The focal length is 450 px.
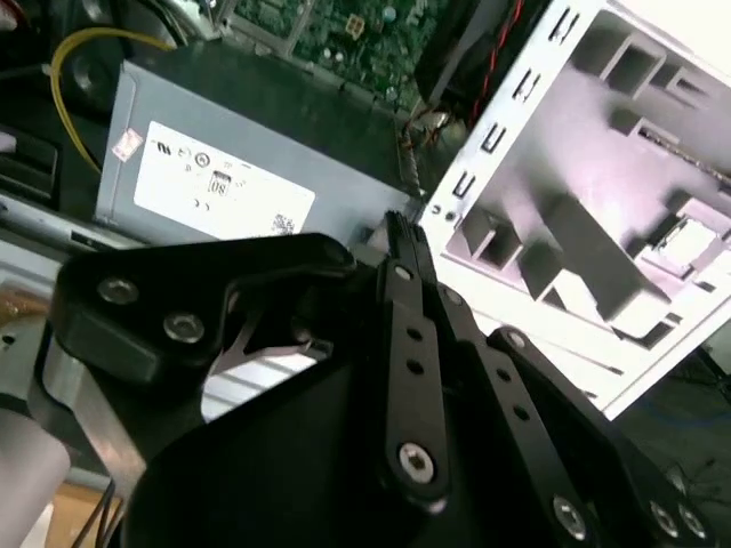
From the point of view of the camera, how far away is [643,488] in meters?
0.08

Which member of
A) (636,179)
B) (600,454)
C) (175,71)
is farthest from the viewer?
(636,179)

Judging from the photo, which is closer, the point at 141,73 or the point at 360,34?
the point at 141,73

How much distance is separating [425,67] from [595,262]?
16.8 cm

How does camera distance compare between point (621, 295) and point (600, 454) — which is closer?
point (600, 454)

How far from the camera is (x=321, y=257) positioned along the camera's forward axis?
0.11m

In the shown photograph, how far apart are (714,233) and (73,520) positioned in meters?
1.11

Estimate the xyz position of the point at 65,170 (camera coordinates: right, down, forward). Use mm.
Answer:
(-167, -56, 250)

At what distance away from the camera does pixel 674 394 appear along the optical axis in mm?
1649

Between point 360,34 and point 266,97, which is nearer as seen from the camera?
point 266,97

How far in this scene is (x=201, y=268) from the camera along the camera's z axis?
9.0 centimetres

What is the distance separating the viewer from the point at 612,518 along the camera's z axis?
8.0 cm

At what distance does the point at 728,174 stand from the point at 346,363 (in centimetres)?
40.0

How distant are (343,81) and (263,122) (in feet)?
0.48

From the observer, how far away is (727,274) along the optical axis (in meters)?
0.41

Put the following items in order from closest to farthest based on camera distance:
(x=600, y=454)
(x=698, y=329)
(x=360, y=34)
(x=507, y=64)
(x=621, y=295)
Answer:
1. (x=600, y=454)
2. (x=507, y=64)
3. (x=621, y=295)
4. (x=360, y=34)
5. (x=698, y=329)

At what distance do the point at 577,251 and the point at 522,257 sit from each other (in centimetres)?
7.8

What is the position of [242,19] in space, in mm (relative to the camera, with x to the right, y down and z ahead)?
(-81, -167, 297)

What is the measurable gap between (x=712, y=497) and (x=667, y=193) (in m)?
2.36

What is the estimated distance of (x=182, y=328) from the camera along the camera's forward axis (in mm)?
74

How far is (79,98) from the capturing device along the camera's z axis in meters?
0.33

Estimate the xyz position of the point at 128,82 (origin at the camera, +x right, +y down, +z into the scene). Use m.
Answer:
(-0.098, -0.078, 0.186)

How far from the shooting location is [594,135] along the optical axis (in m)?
0.34
